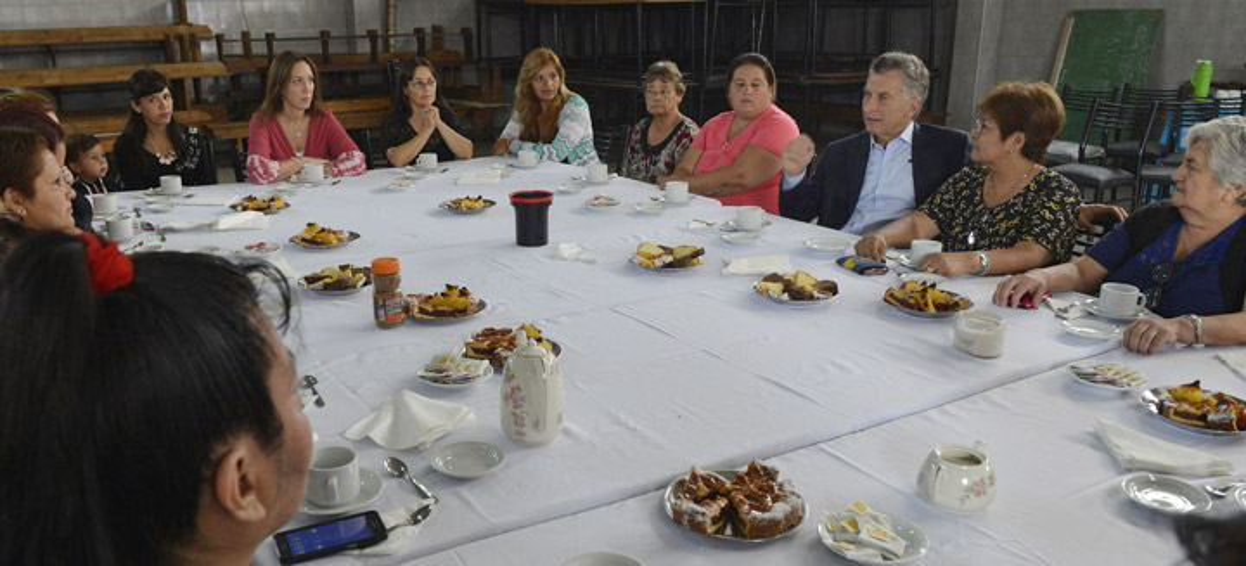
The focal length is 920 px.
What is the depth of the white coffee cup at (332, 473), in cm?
129.2
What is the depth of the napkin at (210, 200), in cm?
339.5
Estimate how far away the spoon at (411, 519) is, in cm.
126.5
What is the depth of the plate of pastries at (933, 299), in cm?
208.8
